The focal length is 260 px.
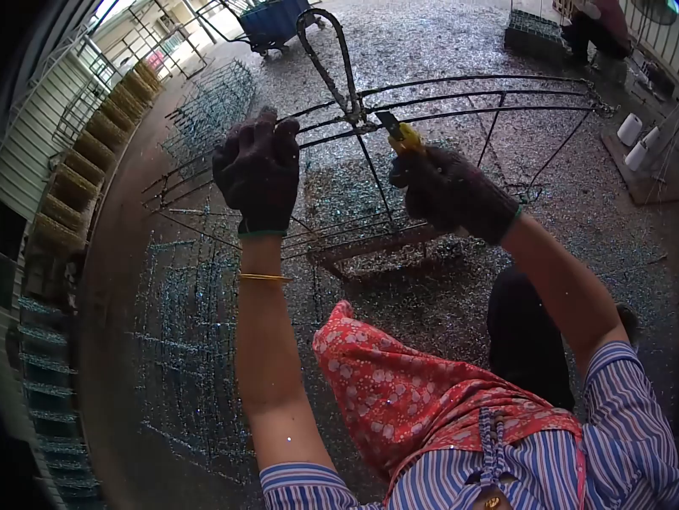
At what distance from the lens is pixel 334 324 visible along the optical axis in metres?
0.45

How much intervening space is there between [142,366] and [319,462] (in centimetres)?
100.0

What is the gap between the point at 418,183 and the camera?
23.9 centimetres

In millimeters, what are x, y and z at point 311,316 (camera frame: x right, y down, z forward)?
(-101, 217, 899)

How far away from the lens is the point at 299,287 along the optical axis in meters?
0.96

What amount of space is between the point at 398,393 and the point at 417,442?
100mm

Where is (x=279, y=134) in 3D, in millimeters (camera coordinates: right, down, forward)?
(-70, -133, 265)

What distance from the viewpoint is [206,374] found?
2.299 ft

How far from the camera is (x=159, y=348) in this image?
2.633 ft

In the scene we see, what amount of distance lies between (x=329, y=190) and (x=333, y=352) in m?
0.48

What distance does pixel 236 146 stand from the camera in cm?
27.7

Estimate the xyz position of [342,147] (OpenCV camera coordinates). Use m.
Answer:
(0.007, -0.487, 1.115)

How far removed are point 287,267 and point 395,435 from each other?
766 mm

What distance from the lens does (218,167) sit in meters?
0.29

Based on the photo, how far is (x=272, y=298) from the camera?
275 mm

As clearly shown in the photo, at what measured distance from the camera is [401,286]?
2.710ft
